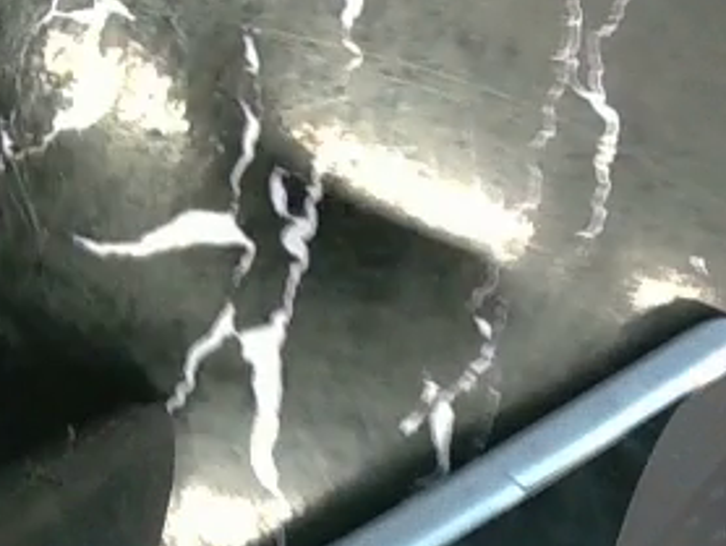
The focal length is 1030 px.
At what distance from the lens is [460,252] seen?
0.167 m

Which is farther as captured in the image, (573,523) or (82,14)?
(573,523)

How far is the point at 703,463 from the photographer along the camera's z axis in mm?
187

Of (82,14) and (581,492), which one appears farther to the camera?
(581,492)

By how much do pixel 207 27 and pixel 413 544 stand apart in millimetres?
87

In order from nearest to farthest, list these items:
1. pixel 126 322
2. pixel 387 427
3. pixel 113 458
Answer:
pixel 113 458, pixel 126 322, pixel 387 427

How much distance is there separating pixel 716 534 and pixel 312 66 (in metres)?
0.119

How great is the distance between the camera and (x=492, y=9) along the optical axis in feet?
0.521

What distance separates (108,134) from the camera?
144 millimetres

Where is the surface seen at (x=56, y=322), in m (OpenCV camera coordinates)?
(-0.042, 0.007, 0.147)

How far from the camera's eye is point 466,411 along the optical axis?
175 mm

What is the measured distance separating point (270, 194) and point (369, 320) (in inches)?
1.04

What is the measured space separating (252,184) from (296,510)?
5.4cm

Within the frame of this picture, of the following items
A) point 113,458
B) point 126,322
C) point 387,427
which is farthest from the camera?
point 387,427

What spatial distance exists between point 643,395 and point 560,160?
0.045 m

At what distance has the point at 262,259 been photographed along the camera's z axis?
156 millimetres

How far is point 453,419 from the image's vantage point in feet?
0.574

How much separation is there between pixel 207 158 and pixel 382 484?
0.063 metres

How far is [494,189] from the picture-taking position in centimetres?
16.7

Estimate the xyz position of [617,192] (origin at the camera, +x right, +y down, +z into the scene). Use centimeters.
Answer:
(4.4, -1.4, 17.6)

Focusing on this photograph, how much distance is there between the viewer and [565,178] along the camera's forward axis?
0.171 meters

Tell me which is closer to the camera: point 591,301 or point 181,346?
point 181,346

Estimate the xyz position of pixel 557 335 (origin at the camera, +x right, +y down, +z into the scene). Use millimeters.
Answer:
(35, 11, 179)
